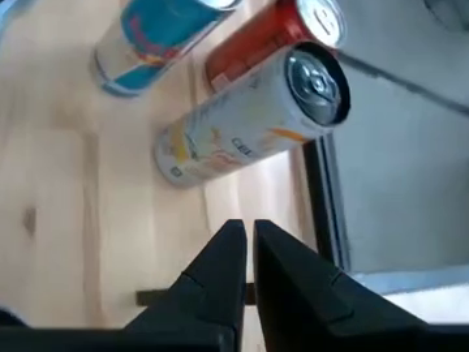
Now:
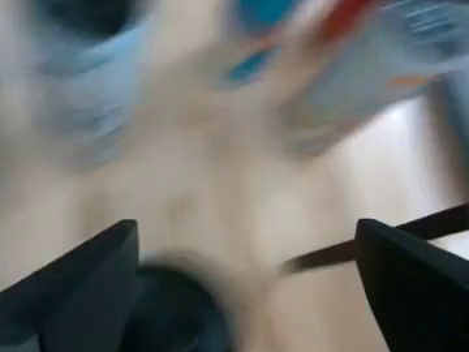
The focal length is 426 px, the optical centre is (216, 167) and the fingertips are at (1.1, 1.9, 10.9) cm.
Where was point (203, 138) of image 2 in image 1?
[72, 142]
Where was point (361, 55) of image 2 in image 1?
[250, 97]
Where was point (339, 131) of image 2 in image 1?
[214, 168]
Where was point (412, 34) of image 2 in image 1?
[298, 90]
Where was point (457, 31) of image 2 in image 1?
[335, 100]
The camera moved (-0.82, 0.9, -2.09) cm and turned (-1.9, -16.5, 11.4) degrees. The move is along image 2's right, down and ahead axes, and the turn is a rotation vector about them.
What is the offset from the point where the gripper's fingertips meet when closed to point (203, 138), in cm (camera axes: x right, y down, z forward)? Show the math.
In image 1: (72, 142)
Lens distortion: small, but the shift is too small to rely on once the turn is undone
Estimated depth ≈ 34.3 cm
Right of the camera = (x − centre x) × depth / focal length = (203 − 216) × 34.3 / 426 = -1.0 cm
Down from the camera = (y − centre y) × depth / focal length = (138 − 167) × 34.3 / 426 = -2.3 cm
Offset = (right, down, depth) − fingertips = (-1.0, -2.3, 34.3) − (1.1, 1.9, 10.9) = (-2.1, -4.2, 23.4) cm
Would closing now pinch that exact spot? no
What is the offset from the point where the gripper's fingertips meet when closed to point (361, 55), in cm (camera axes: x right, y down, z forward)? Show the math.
In image 1: (250, 97)
Lens distortion: small
Without the rotation = (250, 97) rotated by (1.9, 16.5, -11.4) degrees = (362, 59)
Disparity in y = 59 − 55 = 4 px, too small to triangulate
Estimated depth ≈ 26.5 cm
Right of the camera = (x − centre x) × depth / focal length = (361 − 216) × 26.5 / 426 = 9.0 cm
Down from the camera = (y − centre y) × depth / focal length = (55 − 167) × 26.5 / 426 = -7.0 cm
Offset = (right, down, depth) − fingertips = (9.0, -7.0, 26.5) − (1.1, 1.9, 10.9) = (7.9, -8.9, 15.6) cm
Would closing now pinch that exact spot? no
